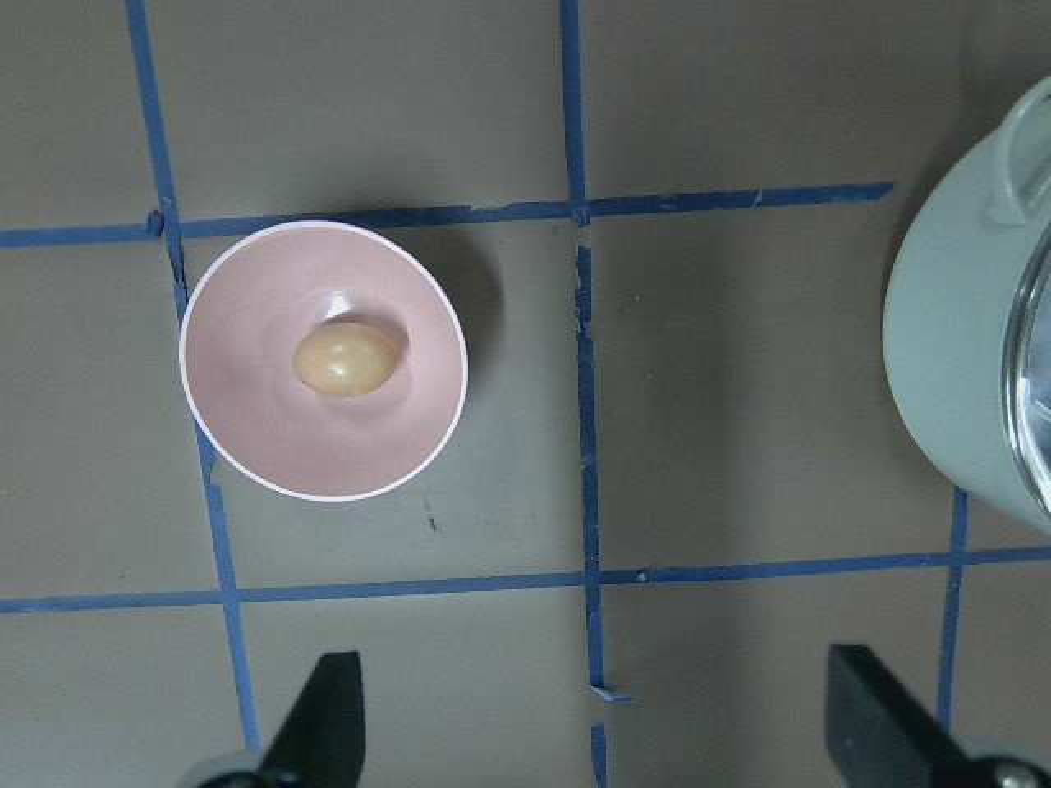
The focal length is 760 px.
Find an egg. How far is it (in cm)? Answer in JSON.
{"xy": [345, 360], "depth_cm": 42.3}
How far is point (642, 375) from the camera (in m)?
0.466
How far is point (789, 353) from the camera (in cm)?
46.4
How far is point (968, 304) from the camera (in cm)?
37.0
